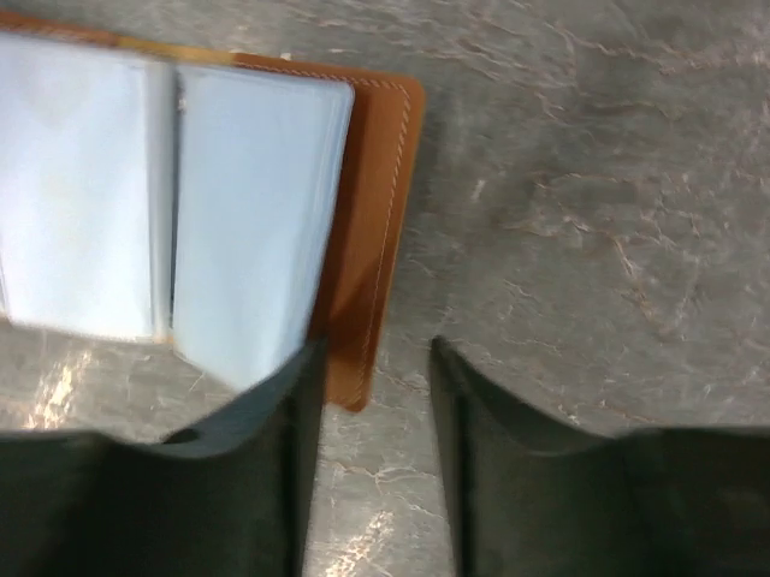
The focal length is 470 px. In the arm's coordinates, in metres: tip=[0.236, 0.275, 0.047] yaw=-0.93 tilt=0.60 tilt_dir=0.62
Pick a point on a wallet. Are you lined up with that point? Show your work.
Wallet: at (242, 315)
Going straight down, the gripper lands at: (375, 334)
Offset right in the image ≈ -0.043 m
Offset up in the image ≈ 0.009 m
Image right, in the arm's axes = (cos(yaw), sin(yaw)) = (cos(-0.93), sin(-0.93)) = (0.598, -0.802)
Image up, in the arm's axes = (-sin(yaw), cos(yaw)) = (0.802, 0.598)
Move = offset right · image right + offset up · image up = -0.043 · (0.598, -0.802) + 0.009 · (0.802, 0.598) = (-0.018, 0.040) m
Goal = tip + move = (0.236, 0.275) + (-0.018, 0.040) = (0.218, 0.315) m
Distance to move = √((-0.018)² + 0.040²) = 0.044 m
Lined up (within 0.02 m)? 0.044 ≥ 0.02, so no
